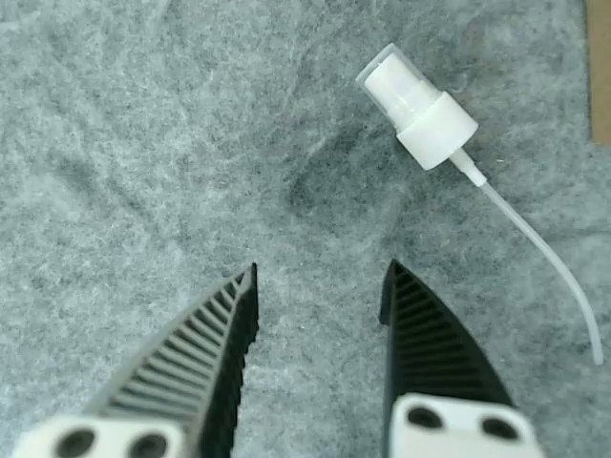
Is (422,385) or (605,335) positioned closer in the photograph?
(422,385)

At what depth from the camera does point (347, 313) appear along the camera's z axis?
0.527 ft

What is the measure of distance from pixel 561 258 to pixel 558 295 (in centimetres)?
1.4

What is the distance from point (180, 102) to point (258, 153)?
1.29 inches

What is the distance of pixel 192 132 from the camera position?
15.5 centimetres

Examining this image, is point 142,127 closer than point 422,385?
No

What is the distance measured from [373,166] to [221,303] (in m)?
0.075

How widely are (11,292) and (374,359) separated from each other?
5.58 inches

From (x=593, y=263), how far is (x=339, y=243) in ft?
0.300

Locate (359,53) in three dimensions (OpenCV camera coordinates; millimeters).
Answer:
(19, -62, 150)

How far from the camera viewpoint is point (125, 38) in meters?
0.152

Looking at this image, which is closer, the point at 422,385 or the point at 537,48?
the point at 422,385

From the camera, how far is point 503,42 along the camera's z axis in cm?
14.7

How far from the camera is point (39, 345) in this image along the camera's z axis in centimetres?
16.9

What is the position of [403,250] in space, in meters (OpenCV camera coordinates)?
(0.036, 0.006, 0.157)

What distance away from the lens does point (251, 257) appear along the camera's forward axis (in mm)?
160

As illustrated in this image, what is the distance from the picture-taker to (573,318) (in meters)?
0.158

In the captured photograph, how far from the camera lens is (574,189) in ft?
0.500

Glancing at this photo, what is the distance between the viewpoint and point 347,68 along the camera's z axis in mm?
150

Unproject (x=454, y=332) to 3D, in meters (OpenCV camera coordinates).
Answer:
(0.035, 0.023, 0.102)

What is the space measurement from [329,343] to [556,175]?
0.101 meters
